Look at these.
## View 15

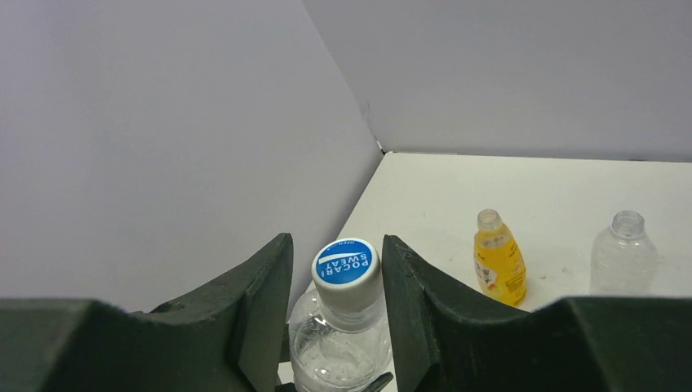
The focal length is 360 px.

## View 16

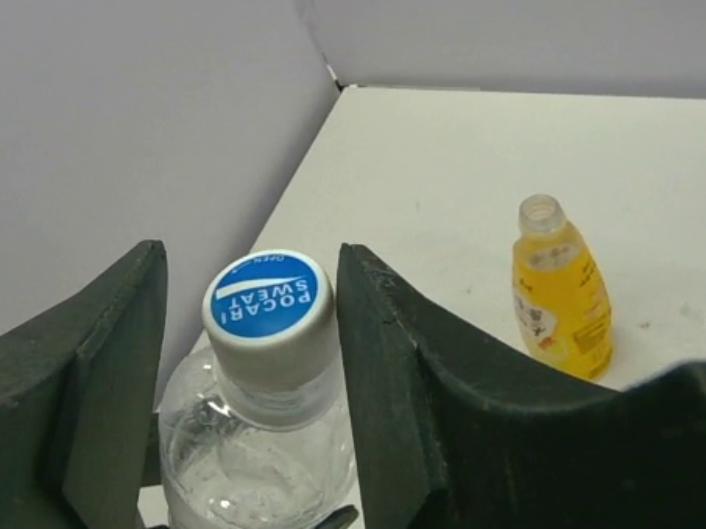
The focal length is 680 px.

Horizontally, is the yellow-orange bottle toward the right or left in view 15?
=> Right
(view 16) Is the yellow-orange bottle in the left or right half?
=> Right
